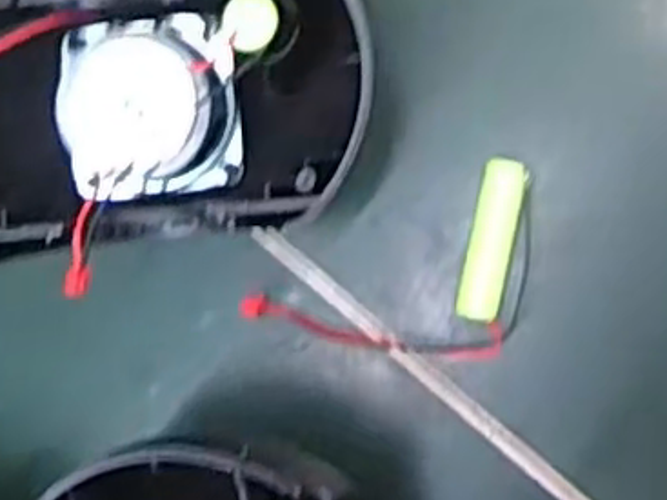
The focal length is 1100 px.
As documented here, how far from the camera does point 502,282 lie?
0.35 meters

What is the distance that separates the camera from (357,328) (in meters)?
0.36

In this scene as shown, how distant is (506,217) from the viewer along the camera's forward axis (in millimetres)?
341

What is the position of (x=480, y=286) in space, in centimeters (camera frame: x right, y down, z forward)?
(4.7, 1.1, 34.2)

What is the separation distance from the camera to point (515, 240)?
1.137ft

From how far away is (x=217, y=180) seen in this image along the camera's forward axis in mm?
347

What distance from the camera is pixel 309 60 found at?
34.5 centimetres

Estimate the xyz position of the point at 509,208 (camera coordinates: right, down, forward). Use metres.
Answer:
(0.056, -0.013, 0.341)

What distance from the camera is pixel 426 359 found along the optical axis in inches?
14.01

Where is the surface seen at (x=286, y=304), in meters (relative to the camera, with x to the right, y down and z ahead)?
(-0.015, 0.018, 0.365)

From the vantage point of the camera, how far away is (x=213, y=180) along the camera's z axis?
13.65 inches

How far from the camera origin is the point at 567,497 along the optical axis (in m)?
0.34
